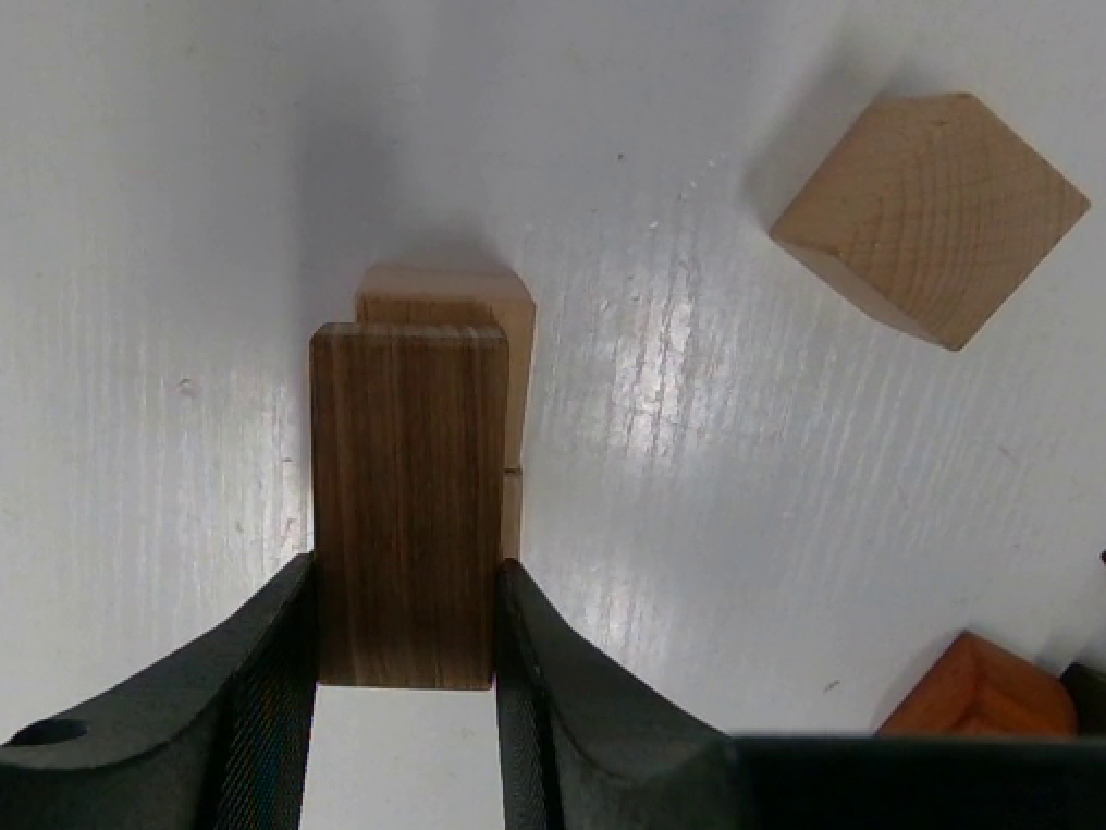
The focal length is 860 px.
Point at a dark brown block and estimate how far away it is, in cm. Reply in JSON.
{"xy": [408, 399], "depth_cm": 12.8}
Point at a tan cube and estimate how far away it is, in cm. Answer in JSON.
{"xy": [935, 210], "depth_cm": 13.4}
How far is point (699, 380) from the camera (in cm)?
17.4
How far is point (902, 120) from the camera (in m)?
0.140
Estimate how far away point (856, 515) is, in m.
0.186
